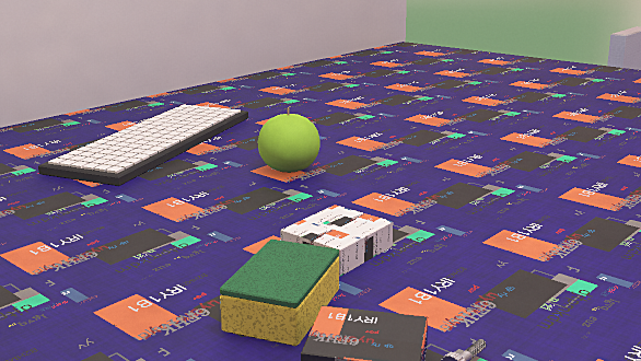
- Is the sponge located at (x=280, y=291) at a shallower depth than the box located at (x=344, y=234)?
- yep
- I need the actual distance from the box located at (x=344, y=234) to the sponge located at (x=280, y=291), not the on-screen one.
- 149 mm
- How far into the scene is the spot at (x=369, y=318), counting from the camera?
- 585 mm
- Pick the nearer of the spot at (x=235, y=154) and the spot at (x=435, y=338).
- the spot at (x=435, y=338)
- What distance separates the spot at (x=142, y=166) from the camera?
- 991 mm
